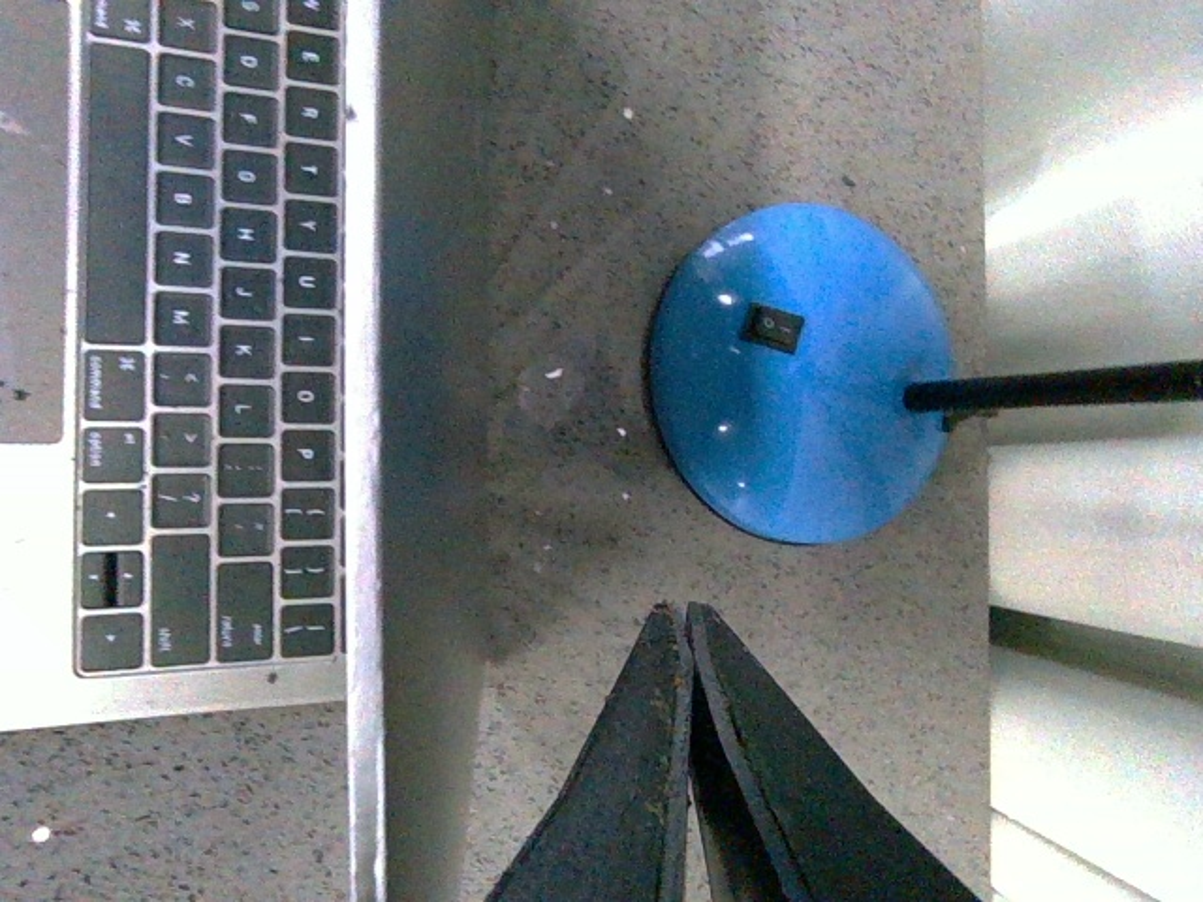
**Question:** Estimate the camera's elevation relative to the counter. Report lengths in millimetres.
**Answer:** ~275 millimeters

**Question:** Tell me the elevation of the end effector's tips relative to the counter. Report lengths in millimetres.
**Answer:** ~183 millimeters

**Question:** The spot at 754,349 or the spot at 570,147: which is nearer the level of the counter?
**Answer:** the spot at 570,147

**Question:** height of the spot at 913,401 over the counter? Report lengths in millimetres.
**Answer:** ~35 millimeters

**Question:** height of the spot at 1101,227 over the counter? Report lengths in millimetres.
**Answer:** ~62 millimeters

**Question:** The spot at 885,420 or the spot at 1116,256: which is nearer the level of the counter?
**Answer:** the spot at 885,420

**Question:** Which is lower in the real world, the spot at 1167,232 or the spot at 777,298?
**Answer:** the spot at 777,298

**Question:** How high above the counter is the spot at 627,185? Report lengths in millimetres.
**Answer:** ~0 millimeters

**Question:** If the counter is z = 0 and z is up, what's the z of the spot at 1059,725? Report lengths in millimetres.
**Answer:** ~33 millimeters

